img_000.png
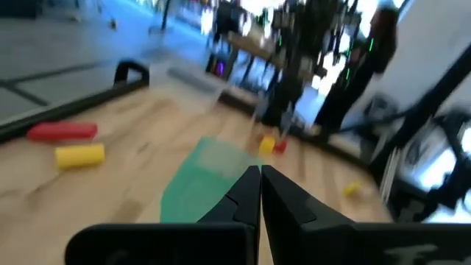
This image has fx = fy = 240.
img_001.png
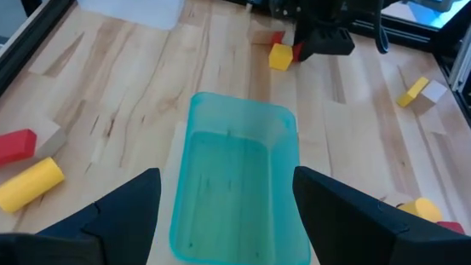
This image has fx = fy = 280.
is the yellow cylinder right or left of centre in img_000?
left
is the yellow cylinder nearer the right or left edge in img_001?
left
